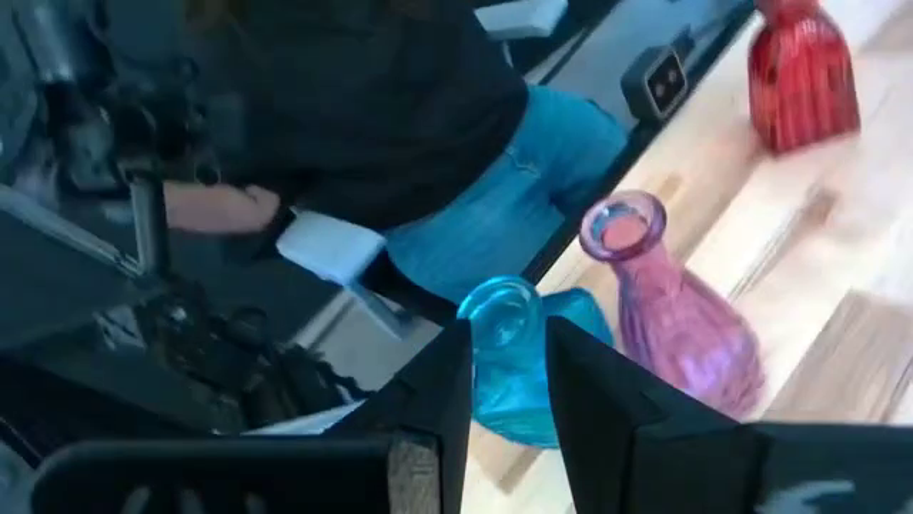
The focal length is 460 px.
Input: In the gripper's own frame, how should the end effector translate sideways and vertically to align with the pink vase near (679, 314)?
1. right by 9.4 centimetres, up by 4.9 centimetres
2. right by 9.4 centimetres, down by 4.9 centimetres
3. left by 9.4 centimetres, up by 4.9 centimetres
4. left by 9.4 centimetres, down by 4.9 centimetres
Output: 2
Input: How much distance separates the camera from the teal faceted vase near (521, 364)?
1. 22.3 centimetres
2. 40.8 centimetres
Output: 1
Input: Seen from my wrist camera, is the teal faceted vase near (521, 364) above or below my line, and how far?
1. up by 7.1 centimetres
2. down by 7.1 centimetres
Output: 2
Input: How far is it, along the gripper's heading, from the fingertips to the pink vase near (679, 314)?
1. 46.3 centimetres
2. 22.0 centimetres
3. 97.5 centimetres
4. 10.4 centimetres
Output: 4
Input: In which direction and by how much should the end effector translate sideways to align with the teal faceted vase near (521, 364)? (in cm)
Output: Right by 1.7 centimetres.
